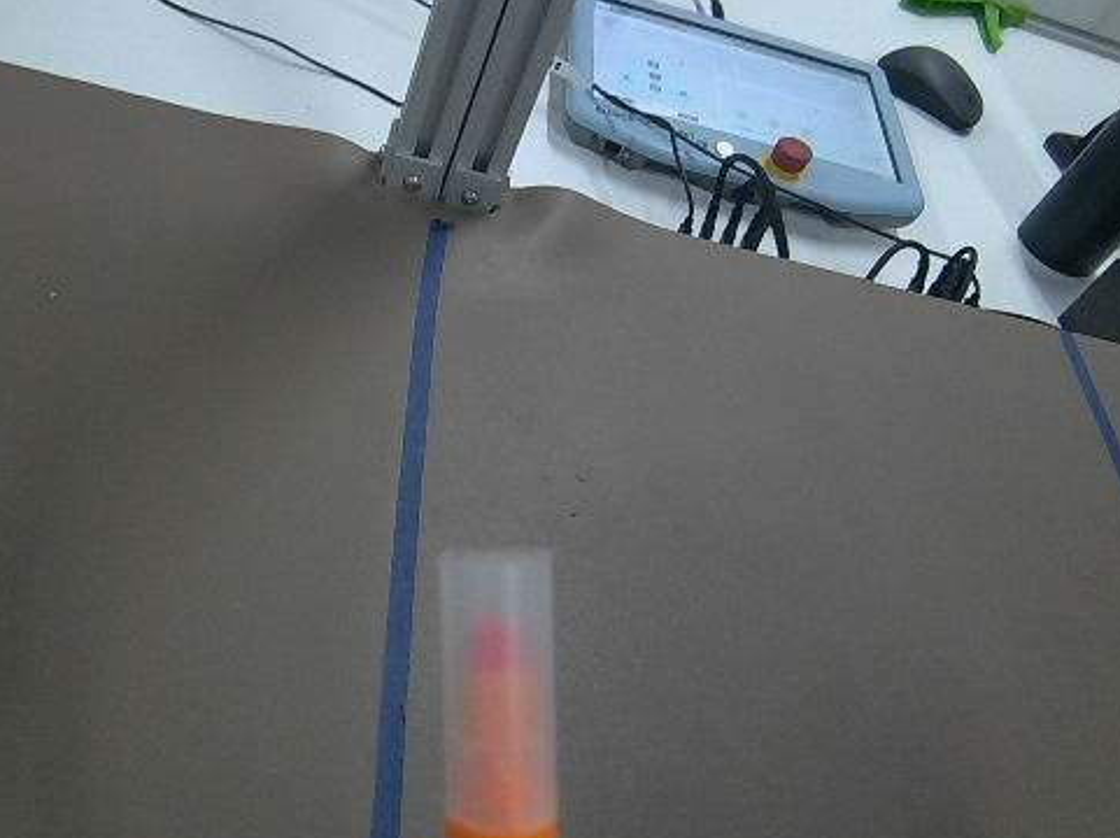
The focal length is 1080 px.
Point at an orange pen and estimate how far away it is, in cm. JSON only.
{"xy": [497, 590], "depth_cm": 15.9}
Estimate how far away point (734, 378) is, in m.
0.562
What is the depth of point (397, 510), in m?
0.456
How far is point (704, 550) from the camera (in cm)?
48.4
